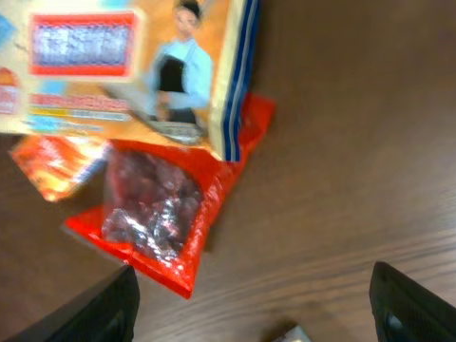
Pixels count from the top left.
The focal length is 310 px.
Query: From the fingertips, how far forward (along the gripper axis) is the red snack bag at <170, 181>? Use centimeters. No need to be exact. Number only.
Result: 13
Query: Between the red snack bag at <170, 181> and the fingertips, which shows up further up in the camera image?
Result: the red snack bag at <170, 181>
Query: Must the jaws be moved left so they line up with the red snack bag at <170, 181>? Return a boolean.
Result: true
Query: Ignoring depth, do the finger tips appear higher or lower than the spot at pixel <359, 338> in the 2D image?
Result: higher
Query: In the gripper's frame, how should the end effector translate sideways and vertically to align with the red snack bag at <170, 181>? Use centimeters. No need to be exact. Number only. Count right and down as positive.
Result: [-6, 4]
